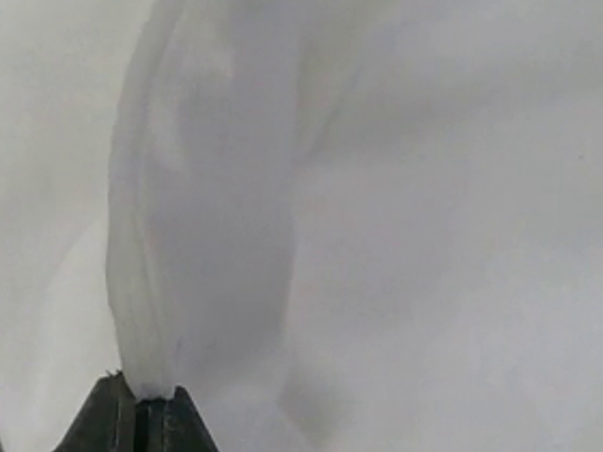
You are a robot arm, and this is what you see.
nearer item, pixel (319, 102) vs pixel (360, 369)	Pixel (319, 102).
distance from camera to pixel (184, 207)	0.184 m.
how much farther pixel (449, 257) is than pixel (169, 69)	0.036 m.
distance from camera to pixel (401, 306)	0.220 m.
